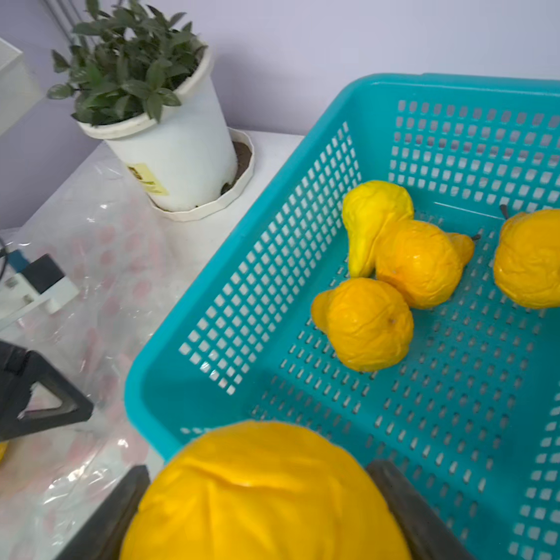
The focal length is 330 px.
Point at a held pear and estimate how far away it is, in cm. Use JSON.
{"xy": [261, 516], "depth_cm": 6.2}
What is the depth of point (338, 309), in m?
0.25
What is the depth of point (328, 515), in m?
0.06
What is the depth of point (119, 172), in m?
0.57
